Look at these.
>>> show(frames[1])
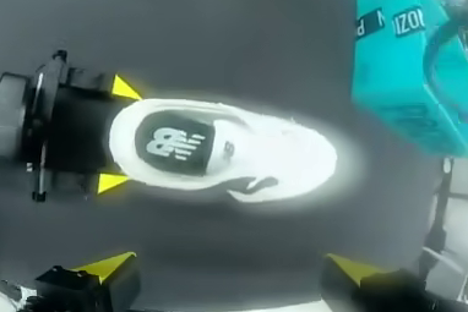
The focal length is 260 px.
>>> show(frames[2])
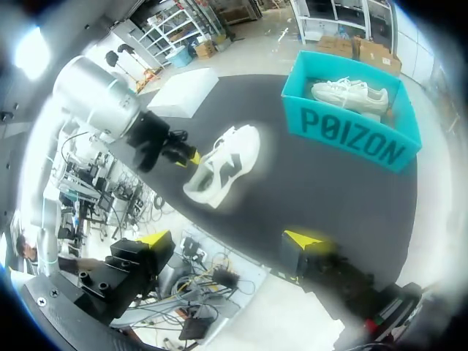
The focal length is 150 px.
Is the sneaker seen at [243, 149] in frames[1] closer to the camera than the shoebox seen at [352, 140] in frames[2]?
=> yes
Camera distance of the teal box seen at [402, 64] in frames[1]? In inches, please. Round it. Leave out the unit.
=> 13
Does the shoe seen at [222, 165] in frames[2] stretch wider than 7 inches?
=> no
